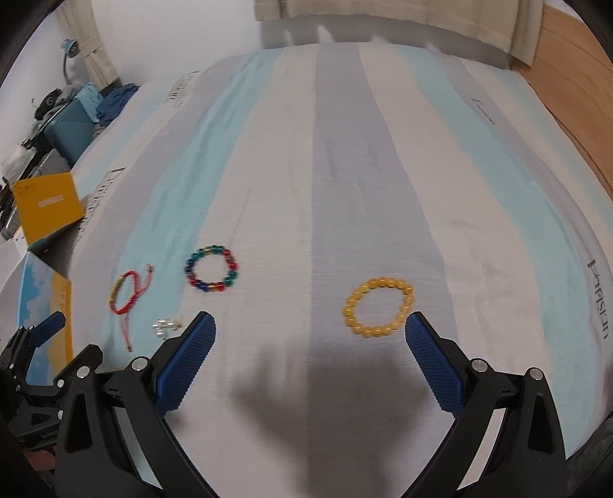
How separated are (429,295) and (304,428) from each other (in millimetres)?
179

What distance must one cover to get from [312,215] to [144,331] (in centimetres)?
25.3

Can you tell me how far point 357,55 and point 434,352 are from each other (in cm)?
89.6

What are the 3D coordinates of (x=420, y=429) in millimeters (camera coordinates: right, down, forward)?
(100, 168, 154)

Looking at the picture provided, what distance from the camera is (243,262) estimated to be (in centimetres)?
25.7

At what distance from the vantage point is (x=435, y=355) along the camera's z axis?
0.079m

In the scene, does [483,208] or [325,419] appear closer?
[325,419]

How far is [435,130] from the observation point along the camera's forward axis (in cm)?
38.6

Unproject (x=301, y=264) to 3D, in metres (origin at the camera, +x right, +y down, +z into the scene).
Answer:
(-0.013, 0.016, 0.250)

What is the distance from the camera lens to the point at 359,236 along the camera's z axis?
0.866 feet

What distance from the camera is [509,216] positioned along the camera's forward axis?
264 mm

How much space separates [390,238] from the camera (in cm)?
26.0

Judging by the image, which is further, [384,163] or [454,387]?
[384,163]

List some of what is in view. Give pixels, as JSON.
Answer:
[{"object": "yellow bead bracelet", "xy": [379, 306]}]

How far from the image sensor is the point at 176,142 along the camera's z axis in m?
0.434

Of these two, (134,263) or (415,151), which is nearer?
(134,263)

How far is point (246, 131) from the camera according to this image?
0.416m

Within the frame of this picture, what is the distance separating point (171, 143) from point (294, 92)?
328mm
